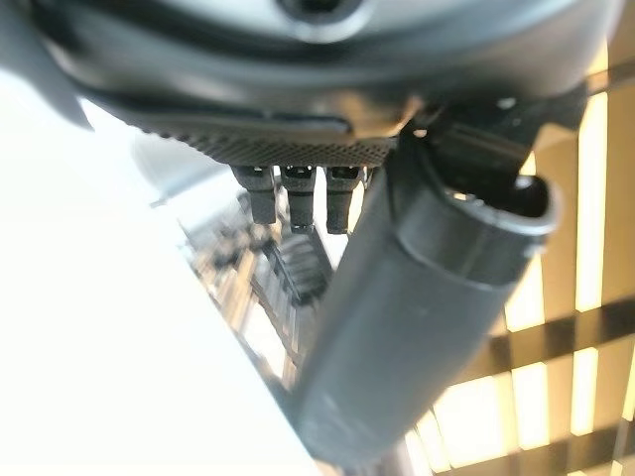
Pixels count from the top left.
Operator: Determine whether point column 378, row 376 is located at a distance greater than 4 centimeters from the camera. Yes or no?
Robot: Yes.
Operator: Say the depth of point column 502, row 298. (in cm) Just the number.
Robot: 6.3
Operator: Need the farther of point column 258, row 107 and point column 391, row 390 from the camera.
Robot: point column 391, row 390
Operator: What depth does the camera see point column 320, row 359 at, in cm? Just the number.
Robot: 8.1
